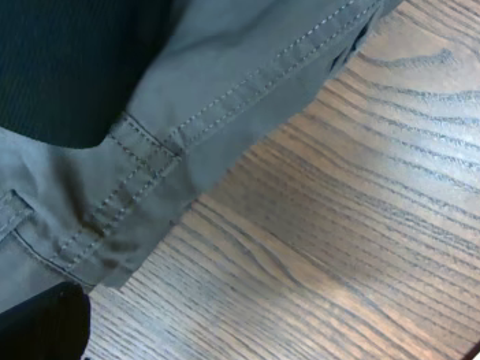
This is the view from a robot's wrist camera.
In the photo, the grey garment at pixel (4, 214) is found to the left of the gripper.
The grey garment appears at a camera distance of 150 millimeters.
